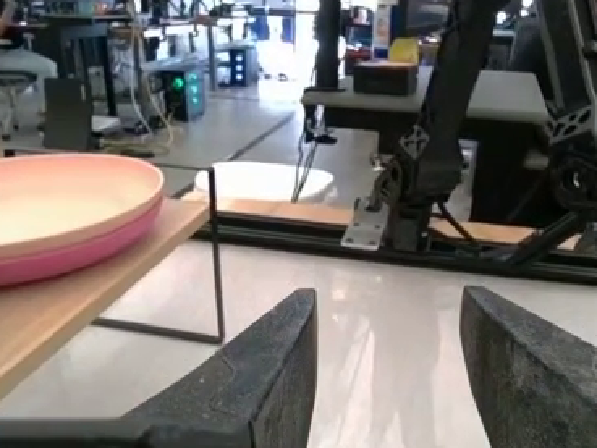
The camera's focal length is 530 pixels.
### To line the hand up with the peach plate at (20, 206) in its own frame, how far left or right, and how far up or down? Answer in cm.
Go 26.1 cm to the left and 6.7 cm down.

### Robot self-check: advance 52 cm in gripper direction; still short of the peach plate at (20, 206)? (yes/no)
no

